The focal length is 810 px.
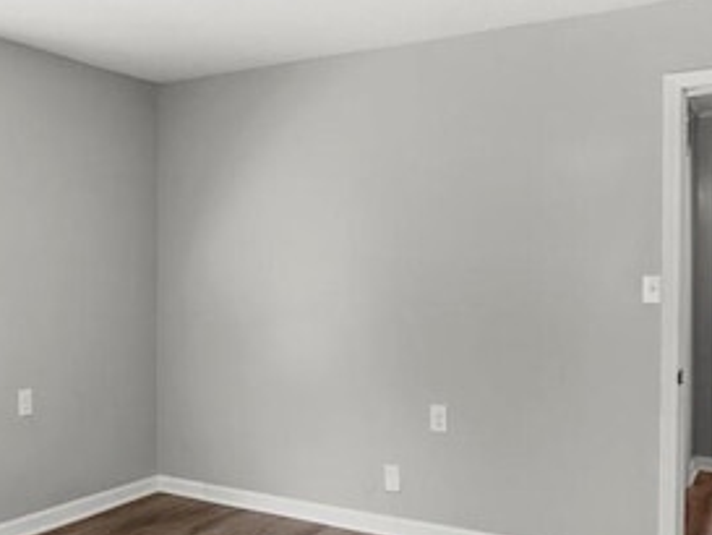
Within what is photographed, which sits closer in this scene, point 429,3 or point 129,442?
point 429,3

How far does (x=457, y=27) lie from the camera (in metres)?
4.12

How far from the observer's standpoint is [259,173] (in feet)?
15.4

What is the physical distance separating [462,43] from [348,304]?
1438 millimetres

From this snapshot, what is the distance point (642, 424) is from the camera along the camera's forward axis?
3.86 meters

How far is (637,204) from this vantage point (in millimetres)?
3907

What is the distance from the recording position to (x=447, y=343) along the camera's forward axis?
4.23 metres

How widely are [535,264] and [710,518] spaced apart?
207 cm

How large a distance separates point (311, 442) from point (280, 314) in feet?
2.42

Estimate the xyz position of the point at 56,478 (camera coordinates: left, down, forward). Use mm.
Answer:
(1618, 1147, 4123)

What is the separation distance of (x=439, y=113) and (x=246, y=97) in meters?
1.15

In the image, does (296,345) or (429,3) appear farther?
(296,345)

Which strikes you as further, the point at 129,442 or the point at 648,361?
the point at 129,442

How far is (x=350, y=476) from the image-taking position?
441 cm

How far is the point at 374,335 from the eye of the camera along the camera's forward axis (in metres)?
4.39

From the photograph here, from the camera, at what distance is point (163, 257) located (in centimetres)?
495

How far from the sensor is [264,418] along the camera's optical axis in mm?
4632

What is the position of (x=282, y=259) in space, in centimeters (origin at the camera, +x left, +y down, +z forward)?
(43, -4, 462)

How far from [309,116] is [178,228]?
1.07 metres

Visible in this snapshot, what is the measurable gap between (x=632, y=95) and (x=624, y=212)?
519 millimetres

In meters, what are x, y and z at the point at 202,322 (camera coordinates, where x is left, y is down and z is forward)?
(0.94, 0.33, 4.82)
